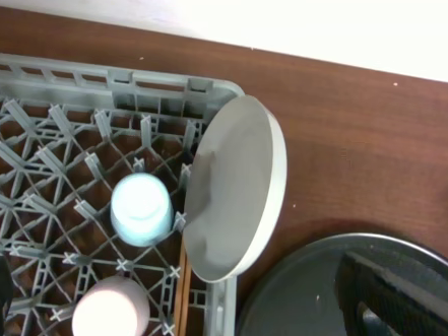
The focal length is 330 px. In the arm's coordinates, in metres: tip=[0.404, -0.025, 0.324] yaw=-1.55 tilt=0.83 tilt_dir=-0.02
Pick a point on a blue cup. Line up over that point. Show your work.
Blue cup: pixel (142, 208)
Going straight down, the gripper lands at: (162, 282)
Error right in the picture ≈ -0.023 m
Error up in the picture ≈ 0.067 m
Picture right, in the arm's axes = (cos(yaw), sin(yaw)) = (cos(-1.55), sin(-1.55)) = (0.021, -1.000)
Picture up, in the arm's axes = (-sin(yaw), cos(yaw)) = (1.000, 0.021)
Move = error right · picture right + error up · picture up = -0.023 · (0.021, -1.000) + 0.067 · (1.000, 0.021) = (0.067, 0.024) m
New position = tip + move = (0.404, -0.025) + (0.067, 0.024) = (0.471, -0.001) m
Distance to move = √(0.067² + 0.024²) = 0.071 m
Lined up before moving (within 0.02 m)? 0.071 ≥ 0.02, so no
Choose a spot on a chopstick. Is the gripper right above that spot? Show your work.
Chopstick: pixel (183, 287)
Going straight down, the gripper lands at: (162, 282)
Error right in the picture ≈ 0.024 m
Error up in the picture ≈ -0.005 m
Picture right, in the arm's axes = (cos(yaw), sin(yaw)) = (cos(-1.55), sin(-1.55)) = (0.021, -1.000)
Picture up, in the arm's axes = (-sin(yaw), cos(yaw)) = (1.000, 0.021)
Move = error right · picture right + error up · picture up = 0.024 · (0.021, -1.000) + (-0.005) · (1.000, 0.021) = (-0.004, -0.024) m
New position = tip + move = (0.404, -0.025) + (-0.004, -0.024) = (0.400, -0.049) m
Distance to move = √((-0.004)² + (-0.024)²) = 0.024 m
Lined up (within 0.02 m)? 0.024 ≥ 0.02, so no
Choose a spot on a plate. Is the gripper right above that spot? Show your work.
Plate: pixel (235, 201)
Going straight down, the gripper lands at: (162, 282)
Error right in the picture ≈ 0.071 m
Error up in the picture ≈ 0.077 m
Picture right, in the arm's axes = (cos(yaw), sin(yaw)) = (cos(-1.55), sin(-1.55)) = (0.021, -1.000)
Picture up, in the arm's axes = (-sin(yaw), cos(yaw)) = (1.000, 0.021)
Move = error right · picture right + error up · picture up = 0.071 · (0.021, -1.000) + 0.077 · (1.000, 0.021) = (0.078, -0.069) m
New position = tip + move = (0.404, -0.025) + (0.078, -0.069) = (0.482, -0.094) m
Distance to move = √(0.078² + (-0.069)²) = 0.104 m
Lined up (within 0.02 m)? 0.104 ≥ 0.02, so no
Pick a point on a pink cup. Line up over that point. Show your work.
Pink cup: pixel (112, 308)
Going straight down, the gripper lands at: (162, 282)
Error right in the picture ≈ -0.045 m
Error up in the picture ≈ -0.023 m
Picture right, in the arm's axes = (cos(yaw), sin(yaw)) = (cos(-1.55), sin(-1.55)) = (0.021, -1.000)
Picture up, in the arm's axes = (-sin(yaw), cos(yaw)) = (1.000, 0.021)
Move = error right · picture right + error up · picture up = -0.045 · (0.021, -1.000) + (-0.023) · (1.000, 0.021) = (-0.024, 0.045) m
New position = tip + move = (0.404, -0.025) + (-0.024, 0.045) = (0.380, 0.020) m
Distance to move = √((-0.024)² + 0.045²) = 0.051 m
Lined up before moving (within 0.02 m)? 0.051 ≥ 0.02, so no
